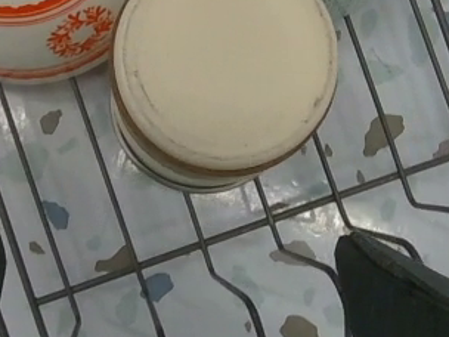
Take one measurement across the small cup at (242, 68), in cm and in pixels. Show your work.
True size ≈ 6.3 cm
Endpoints: (113, 72), (336, 66)
Size in the image = √((336 − 113)² + (72 − 66)²) = 223 px
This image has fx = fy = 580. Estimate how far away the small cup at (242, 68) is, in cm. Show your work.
Depth = focal length × true size / size in the image = 580 × 6.3 / 223 = 16.4 cm
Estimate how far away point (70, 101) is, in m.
0.27
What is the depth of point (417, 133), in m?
0.28
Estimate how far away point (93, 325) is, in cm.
26.8
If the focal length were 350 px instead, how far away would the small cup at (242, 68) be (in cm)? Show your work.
Depth = focal length × true size / size in the image = 350 × 6.3 / 223 = 9.9 cm
